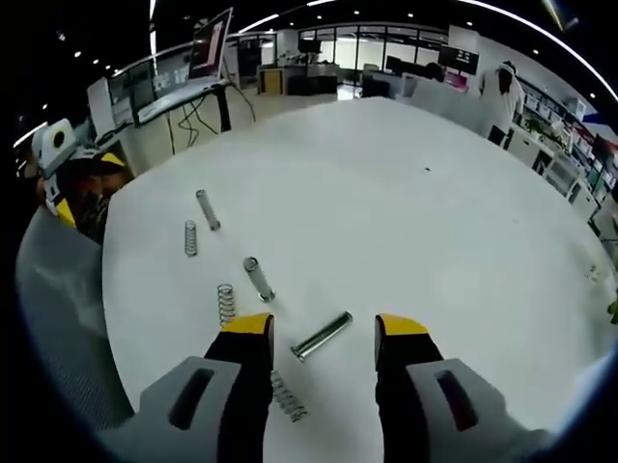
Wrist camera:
Looking at this photo, what's the depth of pixel (238, 117)?
289.1 cm
Give me the range from the camera to pixel (358, 122).
52.8 cm
Estimate the distance between the camera and pixel (313, 93).
422.4 cm
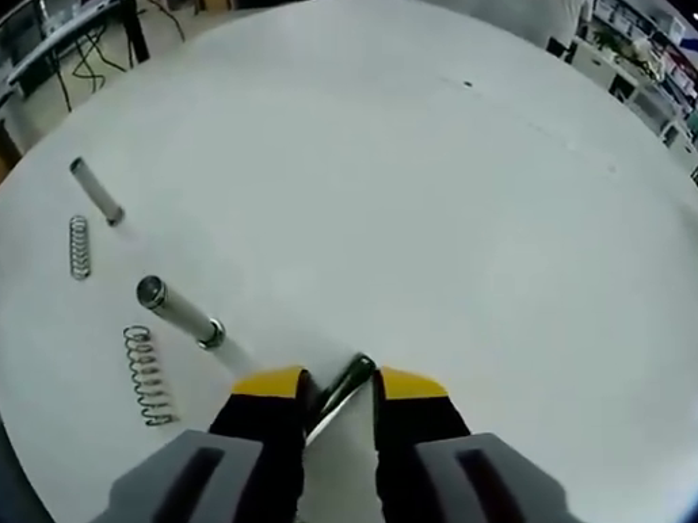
Looking at this photo, what's the depth of pixel (487, 147)?
21.9 cm
Give me the range from the camera to pixel (166, 300).
8.4 cm
Estimate the distance between the camera and pixel (91, 279).
13.6 cm
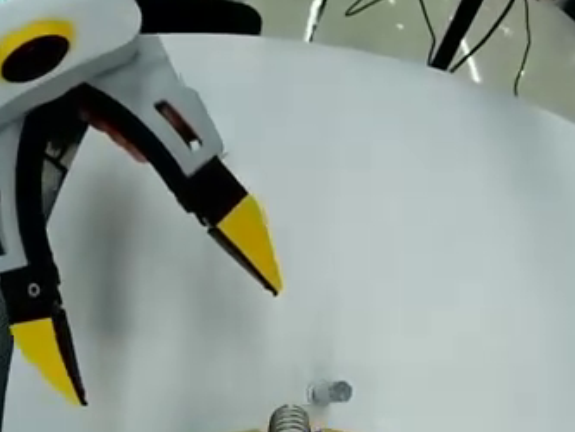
Looking at this photo, what's the depth of pixel (52, 203)?
26.9 cm
Give me the range from the camera to pixel (12, 377).
19.0 cm
Estimate the distance between the camera and pixel (259, 351).
22.3 cm
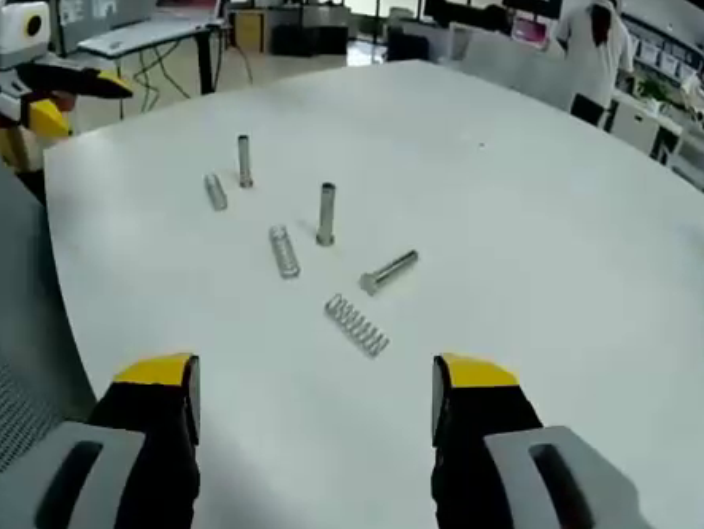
Looking at this photo, what's the depth of pixel (154, 232)?
28.4 cm
Give me the range from the camera to pixel (297, 210).
33.4 cm
Estimate the distance between the camera and pixel (450, 170).
43.4 cm
